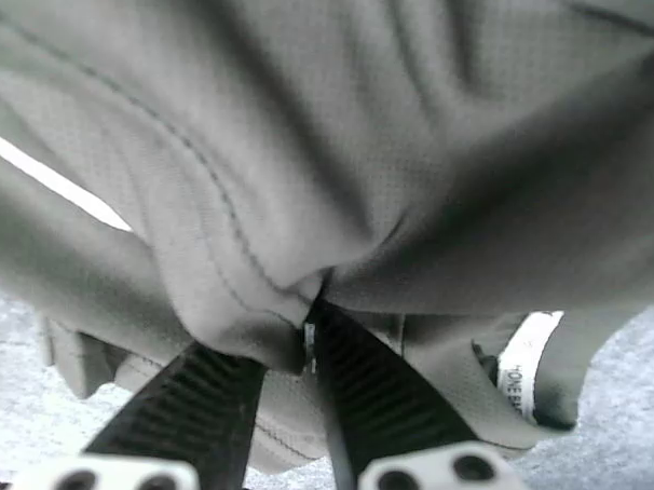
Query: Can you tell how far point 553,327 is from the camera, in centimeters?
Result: That's 11.8 centimeters.
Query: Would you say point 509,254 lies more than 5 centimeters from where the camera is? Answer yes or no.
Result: yes
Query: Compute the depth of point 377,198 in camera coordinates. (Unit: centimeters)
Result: The depth is 9.6 centimeters.
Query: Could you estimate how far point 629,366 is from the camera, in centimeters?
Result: That's 13.6 centimeters.
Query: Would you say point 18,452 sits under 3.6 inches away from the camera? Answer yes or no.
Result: no
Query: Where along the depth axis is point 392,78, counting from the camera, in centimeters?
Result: Around 8.3 centimeters.
